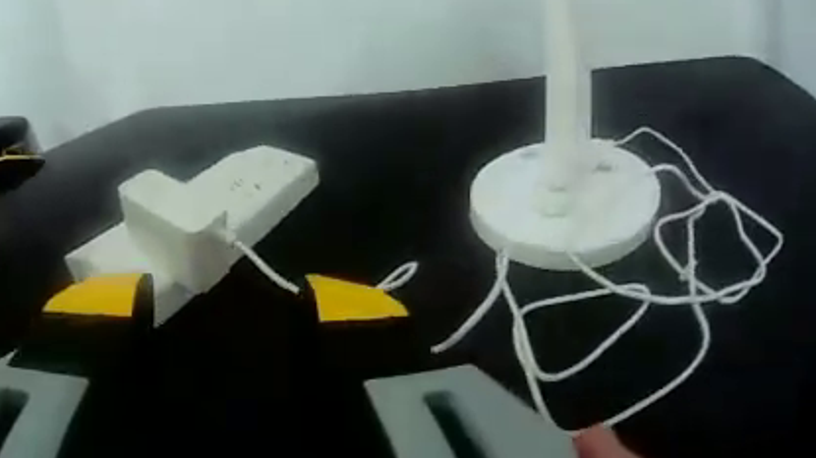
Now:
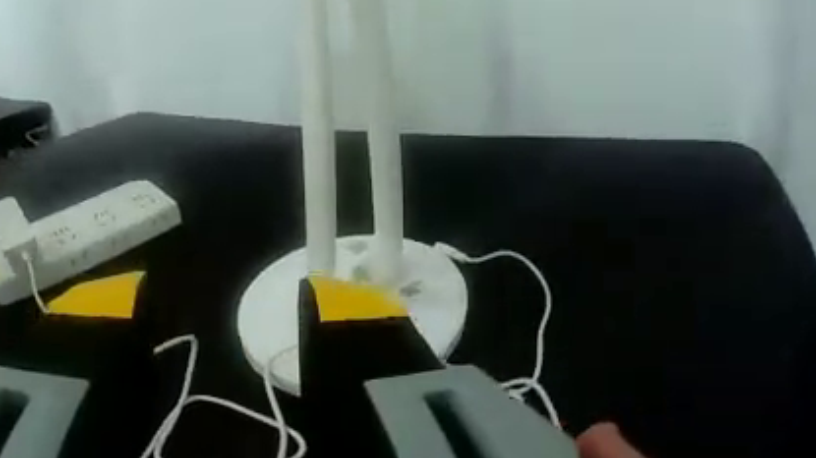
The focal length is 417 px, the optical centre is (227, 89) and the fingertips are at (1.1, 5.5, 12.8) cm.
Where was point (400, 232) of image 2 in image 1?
[594, 148]
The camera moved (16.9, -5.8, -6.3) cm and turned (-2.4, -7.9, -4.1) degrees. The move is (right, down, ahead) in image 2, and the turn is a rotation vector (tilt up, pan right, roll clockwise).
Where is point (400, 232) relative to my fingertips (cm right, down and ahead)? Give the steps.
In image 1: (594, 148)
Lens distortion: too large to triangulate
Estimated depth ≈ 23.0 cm
Right of the camera ≈ 10.6 cm
Down from the camera ≈ 8.9 cm
From the fingertips = (right, down, depth) − fingertips = (10.6, 8.9, 23.0) − (1.1, 5.5, 12.8) = (9.5, 3.4, 10.2) cm
Is that point where the fingertips would close? no
